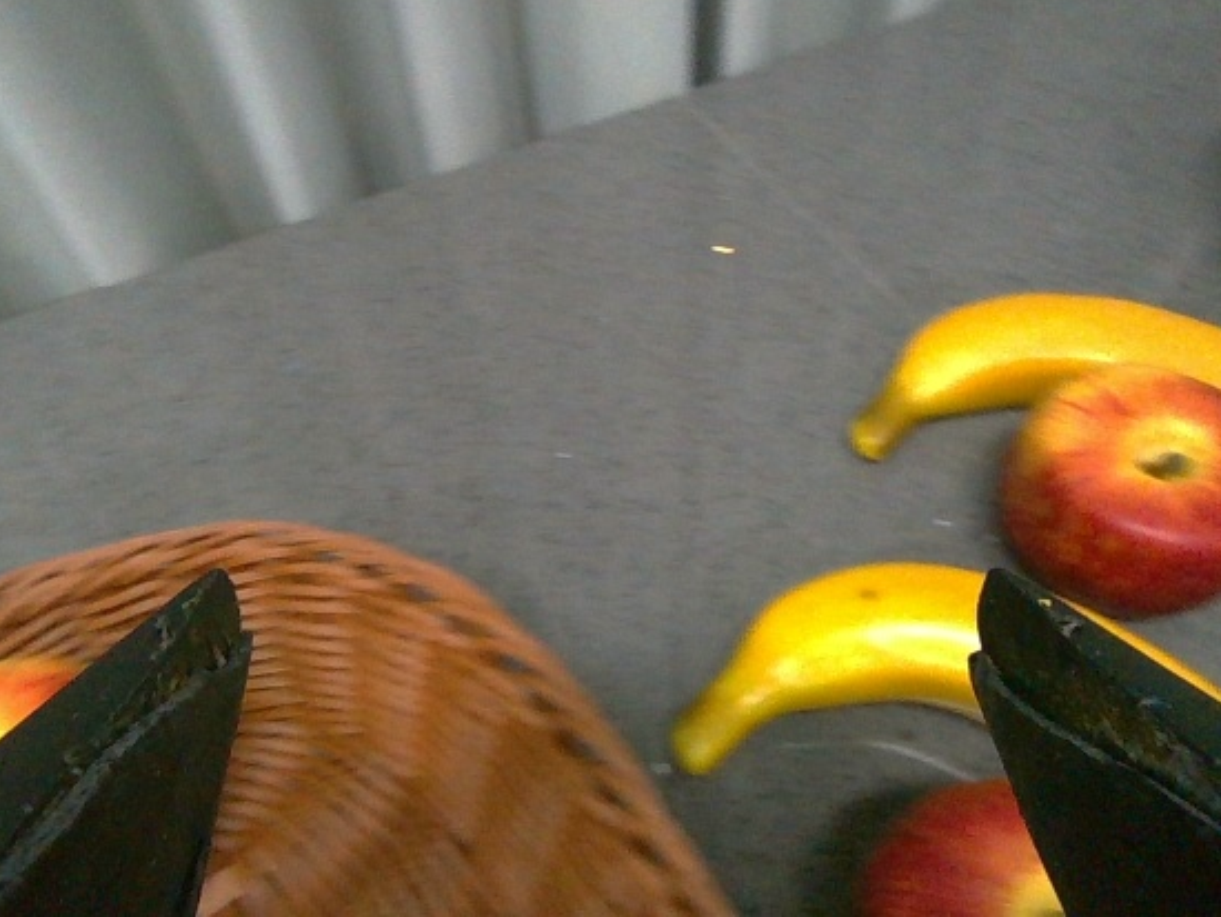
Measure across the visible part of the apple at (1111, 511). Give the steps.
Actual size ≈ 7.3 cm
Edges: (1111, 365), (1111, 613)
Size in pixels = 613 − 365 = 248 px
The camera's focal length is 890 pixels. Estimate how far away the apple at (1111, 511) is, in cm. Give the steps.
Depth = focal length × actual size ÷ size in pixels = 890 × 7.3 ÷ 248 = 26.2 cm
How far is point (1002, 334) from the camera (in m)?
0.313
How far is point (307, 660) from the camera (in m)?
0.251
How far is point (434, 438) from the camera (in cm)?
35.3
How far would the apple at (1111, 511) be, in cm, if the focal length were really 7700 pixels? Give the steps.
Depth = focal length × actual size ÷ size in pixels = 7700 × 7.3 ÷ 248 = 226.7 cm
